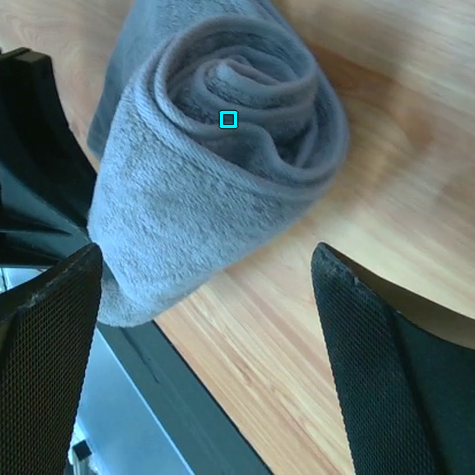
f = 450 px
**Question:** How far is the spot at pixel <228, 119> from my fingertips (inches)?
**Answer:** It measures 2 inches.

